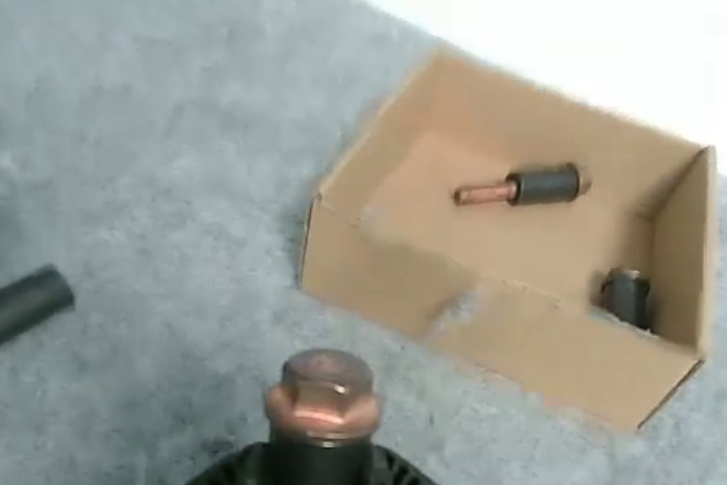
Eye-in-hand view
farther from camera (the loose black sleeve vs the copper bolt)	The loose black sleeve.
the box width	15 centimeters.
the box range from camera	25 centimeters.
